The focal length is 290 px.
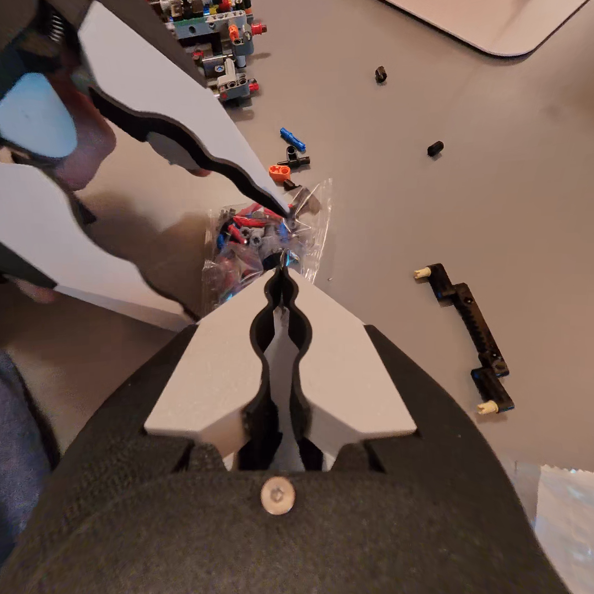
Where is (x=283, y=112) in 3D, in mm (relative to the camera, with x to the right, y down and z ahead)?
(-11, -146, 228)

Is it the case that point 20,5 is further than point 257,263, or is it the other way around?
point 257,263

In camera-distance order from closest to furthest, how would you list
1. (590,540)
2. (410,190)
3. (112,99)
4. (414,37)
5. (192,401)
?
1. (192,401)
2. (112,99)
3. (590,540)
4. (410,190)
5. (414,37)

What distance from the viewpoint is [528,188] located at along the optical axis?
0.204 meters

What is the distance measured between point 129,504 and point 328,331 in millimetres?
65

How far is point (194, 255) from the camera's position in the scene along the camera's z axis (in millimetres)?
189

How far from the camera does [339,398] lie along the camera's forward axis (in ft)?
0.235

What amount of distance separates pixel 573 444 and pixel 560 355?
0.151 ft

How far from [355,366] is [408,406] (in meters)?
0.016

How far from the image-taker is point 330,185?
8.00 inches

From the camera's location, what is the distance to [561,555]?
0.131 metres

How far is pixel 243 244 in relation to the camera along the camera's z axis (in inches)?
6.90

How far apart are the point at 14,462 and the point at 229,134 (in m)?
0.183

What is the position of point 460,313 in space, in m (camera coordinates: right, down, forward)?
(0.097, 0.010, 0.177)

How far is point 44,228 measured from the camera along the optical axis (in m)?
0.092

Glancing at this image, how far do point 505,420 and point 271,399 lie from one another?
0.412ft

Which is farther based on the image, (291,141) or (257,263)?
(291,141)

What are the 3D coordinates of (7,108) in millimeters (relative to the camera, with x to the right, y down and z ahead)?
(-97, -63, 90)

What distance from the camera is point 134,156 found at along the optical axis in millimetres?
215

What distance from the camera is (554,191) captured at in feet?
0.667

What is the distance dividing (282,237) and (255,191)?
0.038 metres

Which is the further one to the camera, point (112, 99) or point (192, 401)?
point (112, 99)

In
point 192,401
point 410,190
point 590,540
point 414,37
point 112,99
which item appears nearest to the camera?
point 192,401
